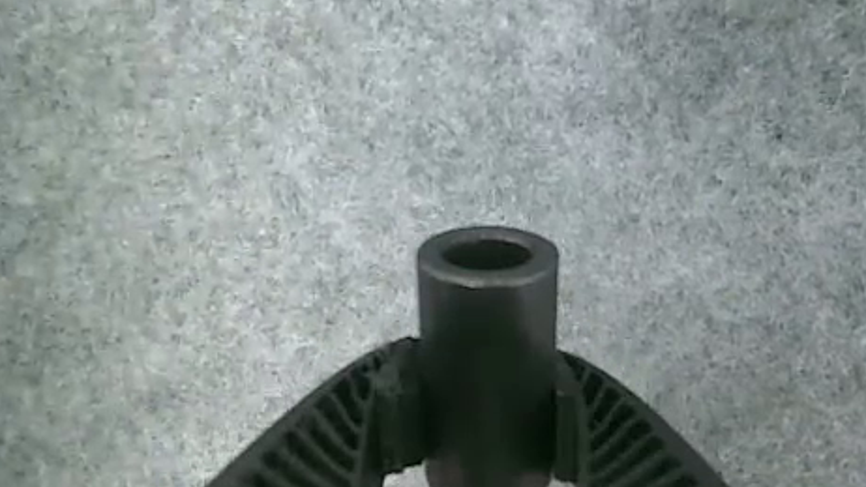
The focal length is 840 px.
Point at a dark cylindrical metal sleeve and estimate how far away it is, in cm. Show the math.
Pixel: (508, 439)
Opposite edges: (420, 368), (555, 368)
Apparent span = 555 − 420 = 135 px
Real span ≈ 2.0 cm
Distance from the camera = focal length × real span / apparent span = 840 × 2.0 / 135 = 12.4 cm
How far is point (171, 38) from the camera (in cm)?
23.8
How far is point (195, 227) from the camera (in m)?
0.24
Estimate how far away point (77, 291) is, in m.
0.25
